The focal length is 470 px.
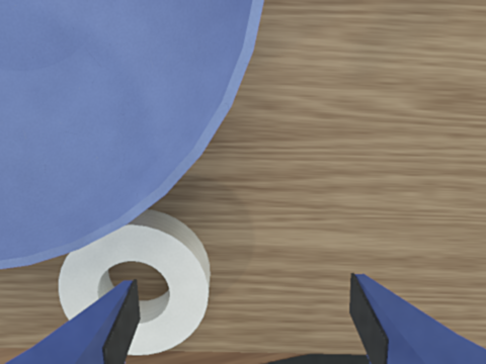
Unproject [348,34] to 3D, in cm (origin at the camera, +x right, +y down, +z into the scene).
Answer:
(4.4, -6.1, 19.3)

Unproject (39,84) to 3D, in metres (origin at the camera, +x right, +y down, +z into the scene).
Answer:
(-0.084, -0.040, 0.192)

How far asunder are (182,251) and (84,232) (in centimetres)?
6.0

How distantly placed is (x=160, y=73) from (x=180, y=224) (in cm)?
7.2

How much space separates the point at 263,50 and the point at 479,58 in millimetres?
92

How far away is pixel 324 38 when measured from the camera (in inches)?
7.63

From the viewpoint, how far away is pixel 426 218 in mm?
220

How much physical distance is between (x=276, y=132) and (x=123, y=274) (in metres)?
0.100

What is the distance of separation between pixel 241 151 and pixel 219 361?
114mm

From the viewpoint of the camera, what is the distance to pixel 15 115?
19.2 centimetres

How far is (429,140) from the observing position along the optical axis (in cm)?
20.8

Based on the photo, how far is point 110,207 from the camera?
158 millimetres

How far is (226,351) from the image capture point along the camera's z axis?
0.790 ft

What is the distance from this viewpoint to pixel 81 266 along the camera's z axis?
203 millimetres

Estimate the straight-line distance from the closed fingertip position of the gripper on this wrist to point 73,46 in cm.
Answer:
12.1

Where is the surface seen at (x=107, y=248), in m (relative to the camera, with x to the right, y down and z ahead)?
(-0.058, 0.029, 0.200)

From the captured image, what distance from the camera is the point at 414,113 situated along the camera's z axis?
0.204 m

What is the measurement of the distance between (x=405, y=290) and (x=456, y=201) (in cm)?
5.1

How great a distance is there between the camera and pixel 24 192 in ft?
0.582
